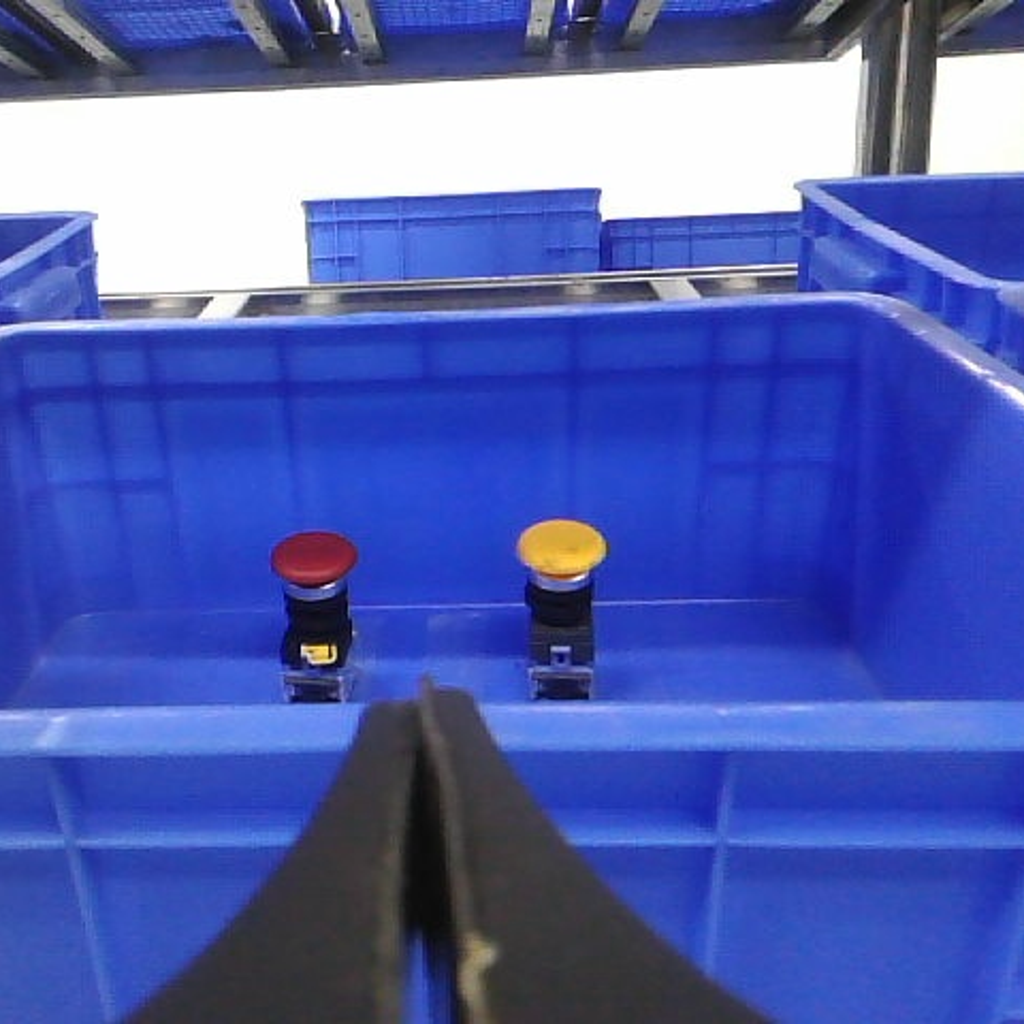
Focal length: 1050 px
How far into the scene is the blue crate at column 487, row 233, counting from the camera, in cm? 151.8
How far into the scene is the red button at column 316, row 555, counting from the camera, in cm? 46.6
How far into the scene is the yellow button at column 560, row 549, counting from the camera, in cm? 45.5
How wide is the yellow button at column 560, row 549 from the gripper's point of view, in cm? 3.8
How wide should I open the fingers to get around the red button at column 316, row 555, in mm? 37
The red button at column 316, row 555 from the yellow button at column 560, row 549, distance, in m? 0.107
